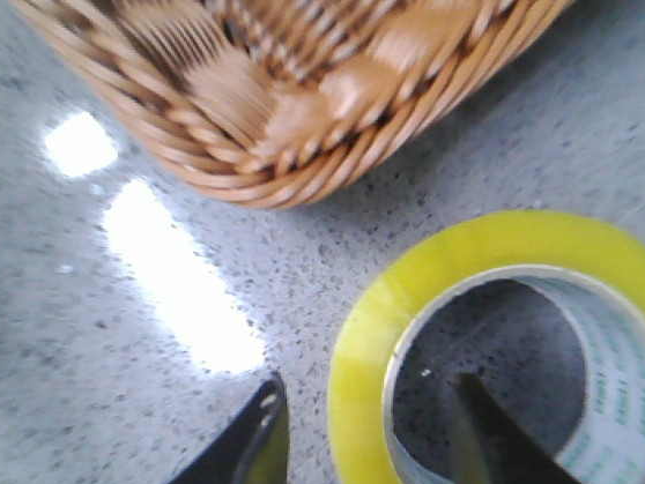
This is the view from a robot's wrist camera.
the brown wicker basket at pixel [268, 101] left-right relation to gripper: Left
fingertip advance needed to reach the brown wicker basket at pixel [268, 101]: 75 millimeters
